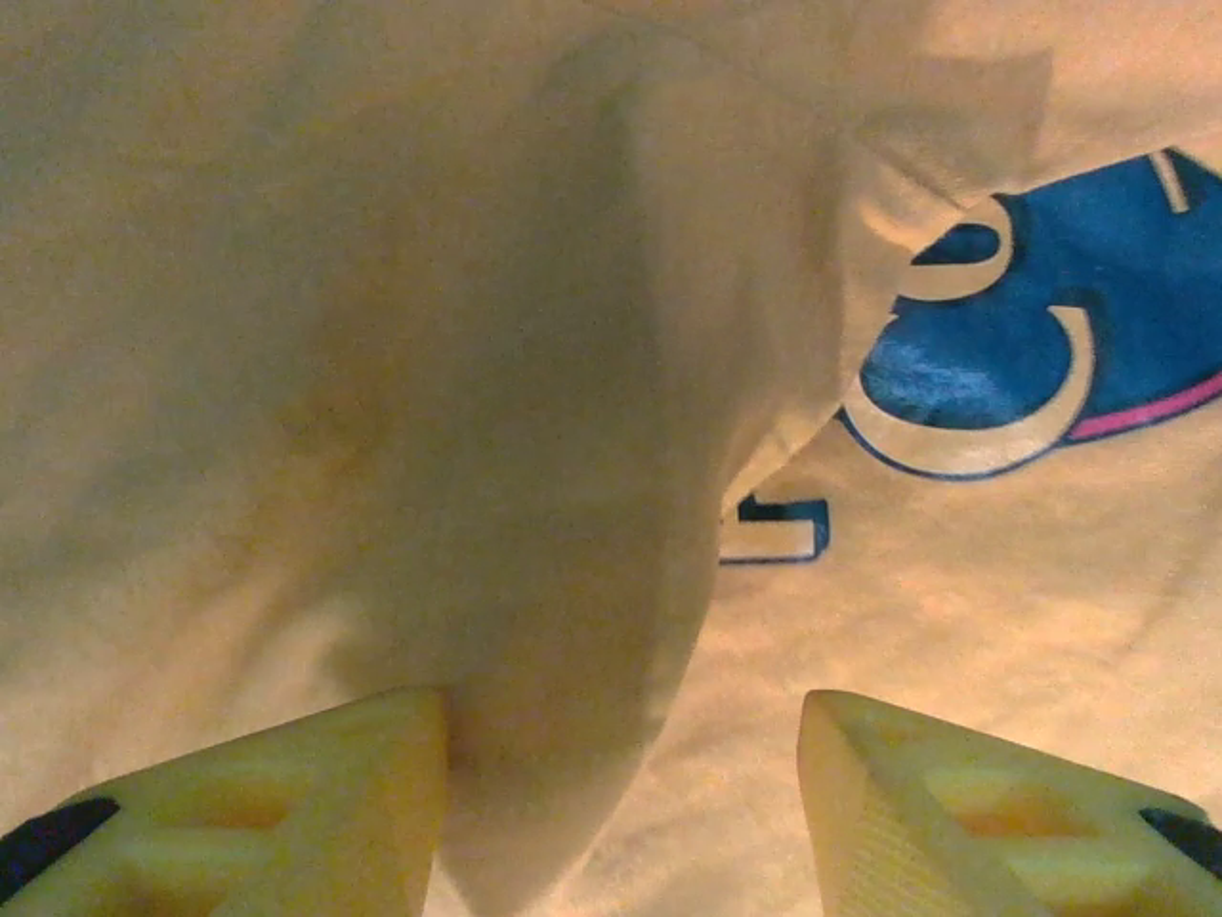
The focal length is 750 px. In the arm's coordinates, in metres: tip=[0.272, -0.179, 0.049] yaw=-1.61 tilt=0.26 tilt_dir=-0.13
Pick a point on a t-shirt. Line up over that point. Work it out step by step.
T-shirt: at (422, 314)
Spot straight below the gripper: (620, 715)
Offset right in the image ~ -0.028 m
Offset up in the image ~ 0.051 m
Image right, in the arm's axes = (cos(yaw), sin(yaw)) = (cos(-1.61), sin(-1.61)) = (-0.039, -0.999)
Image up, in the arm's axes = (-sin(yaw), cos(yaw)) = (0.999, -0.039)
Move = offset right * image right + offset up * image up = -0.028 * (-0.039, -0.999) + 0.051 * (0.999, -0.039) = (0.052, 0.026) m
Target = tip + move = (0.272, -0.179) + (0.052, 0.026) = (0.324, -0.153) m
Length of the move = sqrt(0.052**2 + 0.026**2) = 0.058 m
Lined up before the move (within 0.02 m)? 0.058 >= 0.02, so no
